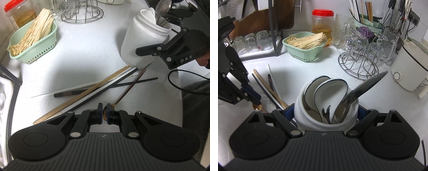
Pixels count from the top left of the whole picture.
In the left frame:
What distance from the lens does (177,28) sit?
1.437ft

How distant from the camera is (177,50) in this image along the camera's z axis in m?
0.10

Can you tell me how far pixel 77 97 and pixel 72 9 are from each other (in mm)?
277

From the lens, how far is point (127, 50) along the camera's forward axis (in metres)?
0.20

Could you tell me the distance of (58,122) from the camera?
3.05 inches

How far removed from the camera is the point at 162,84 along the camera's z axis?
0.719ft

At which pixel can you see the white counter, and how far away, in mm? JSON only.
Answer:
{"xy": [81, 55], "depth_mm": 221}

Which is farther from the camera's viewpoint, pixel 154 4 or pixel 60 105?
pixel 154 4

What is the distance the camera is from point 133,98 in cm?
19.4

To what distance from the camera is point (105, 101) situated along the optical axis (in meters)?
0.18

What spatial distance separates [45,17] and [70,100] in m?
0.20

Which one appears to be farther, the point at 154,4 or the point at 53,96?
the point at 154,4

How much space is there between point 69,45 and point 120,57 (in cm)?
13.2

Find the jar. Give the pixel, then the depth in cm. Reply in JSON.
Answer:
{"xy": [142, 43], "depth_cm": 15.5}

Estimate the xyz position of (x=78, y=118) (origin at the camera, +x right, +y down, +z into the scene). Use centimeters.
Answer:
(-2.4, 3.2, 8.4)

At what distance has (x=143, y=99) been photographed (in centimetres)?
19.6

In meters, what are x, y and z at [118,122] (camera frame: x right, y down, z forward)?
(0.015, 0.042, 0.100)

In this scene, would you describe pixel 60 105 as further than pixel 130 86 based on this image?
No

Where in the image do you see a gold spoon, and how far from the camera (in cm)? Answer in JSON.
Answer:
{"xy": [127, 91], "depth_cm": 19.8}

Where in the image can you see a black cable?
(179, 88)

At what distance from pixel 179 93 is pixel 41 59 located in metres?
0.38
